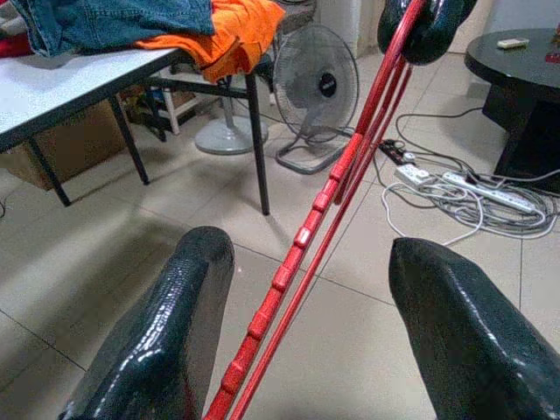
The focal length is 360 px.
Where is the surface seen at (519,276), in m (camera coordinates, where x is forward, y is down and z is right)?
(1.102, 0.211, 0.741)

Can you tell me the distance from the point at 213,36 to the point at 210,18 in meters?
0.042

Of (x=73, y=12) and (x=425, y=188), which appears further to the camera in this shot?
(x=425, y=188)

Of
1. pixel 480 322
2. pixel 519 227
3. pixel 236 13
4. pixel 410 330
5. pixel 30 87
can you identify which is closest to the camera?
pixel 480 322

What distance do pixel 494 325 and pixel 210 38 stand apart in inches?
30.59

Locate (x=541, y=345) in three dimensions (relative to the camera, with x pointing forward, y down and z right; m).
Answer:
(0.058, 0.022, 0.043)

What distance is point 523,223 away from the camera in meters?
1.279

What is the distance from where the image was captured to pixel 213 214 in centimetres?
140.7

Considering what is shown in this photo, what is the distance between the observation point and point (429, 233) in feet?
4.174

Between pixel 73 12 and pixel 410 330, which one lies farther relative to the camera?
pixel 73 12

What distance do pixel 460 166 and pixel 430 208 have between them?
0.372m

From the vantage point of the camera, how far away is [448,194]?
141.7 cm

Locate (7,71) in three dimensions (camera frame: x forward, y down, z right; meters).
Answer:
(0.575, -0.225, -0.448)

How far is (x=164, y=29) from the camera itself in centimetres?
66.1

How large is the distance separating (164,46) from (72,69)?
168 millimetres

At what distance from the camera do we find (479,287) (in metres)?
0.069

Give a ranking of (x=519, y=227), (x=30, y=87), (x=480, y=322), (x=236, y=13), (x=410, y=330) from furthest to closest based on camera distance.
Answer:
1. (x=519, y=227)
2. (x=236, y=13)
3. (x=30, y=87)
4. (x=410, y=330)
5. (x=480, y=322)

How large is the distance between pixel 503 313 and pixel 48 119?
22.05 inches

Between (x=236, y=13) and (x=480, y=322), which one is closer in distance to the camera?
(x=480, y=322)

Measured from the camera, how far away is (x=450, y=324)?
0.069m

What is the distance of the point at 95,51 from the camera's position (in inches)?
25.48

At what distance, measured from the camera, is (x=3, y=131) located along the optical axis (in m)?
0.424

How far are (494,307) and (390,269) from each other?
0.040m
